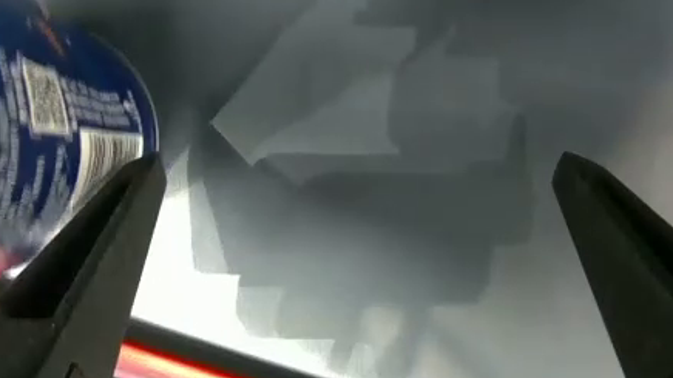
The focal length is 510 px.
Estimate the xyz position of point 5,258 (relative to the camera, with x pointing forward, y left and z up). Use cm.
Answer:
(9.7, 6.4, -1.3)

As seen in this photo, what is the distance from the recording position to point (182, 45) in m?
0.16

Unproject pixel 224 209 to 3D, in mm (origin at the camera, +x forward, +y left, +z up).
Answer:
(159, 35, -6)

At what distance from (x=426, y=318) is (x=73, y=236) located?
0.11 meters

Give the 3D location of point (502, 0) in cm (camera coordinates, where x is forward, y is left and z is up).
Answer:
(16.4, -5.3, 6.0)

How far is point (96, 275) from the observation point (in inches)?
3.49

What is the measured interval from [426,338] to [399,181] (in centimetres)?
5.1

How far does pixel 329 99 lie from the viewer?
0.16m

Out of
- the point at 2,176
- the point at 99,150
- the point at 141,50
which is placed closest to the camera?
the point at 2,176

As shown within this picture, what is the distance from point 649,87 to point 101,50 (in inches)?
6.57

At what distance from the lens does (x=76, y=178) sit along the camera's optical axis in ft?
0.35

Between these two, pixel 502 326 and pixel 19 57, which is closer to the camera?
pixel 19 57

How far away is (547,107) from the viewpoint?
16.6cm

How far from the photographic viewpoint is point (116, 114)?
0.412ft

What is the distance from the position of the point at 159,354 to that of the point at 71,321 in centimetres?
8.8

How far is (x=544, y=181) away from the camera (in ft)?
0.55

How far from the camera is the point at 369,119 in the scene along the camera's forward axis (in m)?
0.16

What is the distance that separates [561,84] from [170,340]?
0.15m

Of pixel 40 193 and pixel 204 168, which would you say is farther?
pixel 204 168

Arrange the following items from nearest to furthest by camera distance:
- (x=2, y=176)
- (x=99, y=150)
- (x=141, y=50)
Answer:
1. (x=2, y=176)
2. (x=99, y=150)
3. (x=141, y=50)

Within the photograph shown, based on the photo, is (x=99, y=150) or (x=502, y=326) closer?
(x=99, y=150)

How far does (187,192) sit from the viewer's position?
0.16 meters

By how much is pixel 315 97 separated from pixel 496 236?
7.3 centimetres
